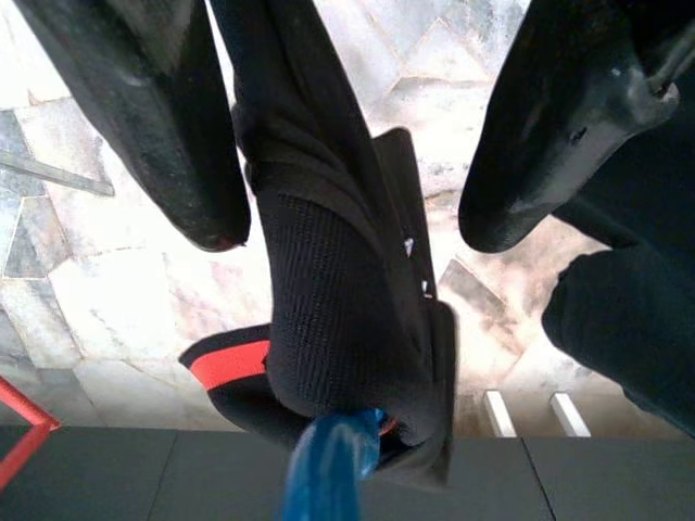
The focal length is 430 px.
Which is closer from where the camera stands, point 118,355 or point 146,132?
point 146,132

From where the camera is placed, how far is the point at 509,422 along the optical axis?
107.1cm

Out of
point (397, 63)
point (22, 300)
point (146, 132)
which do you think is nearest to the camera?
point (146, 132)

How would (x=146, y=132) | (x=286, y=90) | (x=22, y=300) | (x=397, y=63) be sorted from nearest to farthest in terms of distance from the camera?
(x=146, y=132) < (x=286, y=90) < (x=397, y=63) < (x=22, y=300)

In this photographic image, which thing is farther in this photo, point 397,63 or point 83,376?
point 83,376

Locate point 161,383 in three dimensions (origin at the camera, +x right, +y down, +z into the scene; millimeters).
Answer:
(-501, 310, 1153)

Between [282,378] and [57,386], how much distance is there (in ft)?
4.482

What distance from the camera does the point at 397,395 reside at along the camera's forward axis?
77 millimetres

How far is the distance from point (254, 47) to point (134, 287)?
1.021m

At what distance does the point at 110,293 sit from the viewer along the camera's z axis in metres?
0.997

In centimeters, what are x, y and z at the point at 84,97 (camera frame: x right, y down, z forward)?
(-3.6, -2.3, 5.8)

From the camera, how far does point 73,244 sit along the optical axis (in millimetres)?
932

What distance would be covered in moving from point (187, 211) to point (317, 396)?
0.128 feet

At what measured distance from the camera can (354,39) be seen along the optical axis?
71.8cm

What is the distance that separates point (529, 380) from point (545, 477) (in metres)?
0.332

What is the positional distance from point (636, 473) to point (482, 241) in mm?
1079

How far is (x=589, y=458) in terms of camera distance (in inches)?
36.07

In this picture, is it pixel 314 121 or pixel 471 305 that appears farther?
pixel 471 305

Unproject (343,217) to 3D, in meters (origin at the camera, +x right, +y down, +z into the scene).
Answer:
(-0.001, -0.010, 0.083)

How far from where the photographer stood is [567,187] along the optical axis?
6.9 centimetres

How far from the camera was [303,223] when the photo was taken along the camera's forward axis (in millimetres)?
81

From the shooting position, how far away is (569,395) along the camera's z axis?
1210mm

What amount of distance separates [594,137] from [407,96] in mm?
773
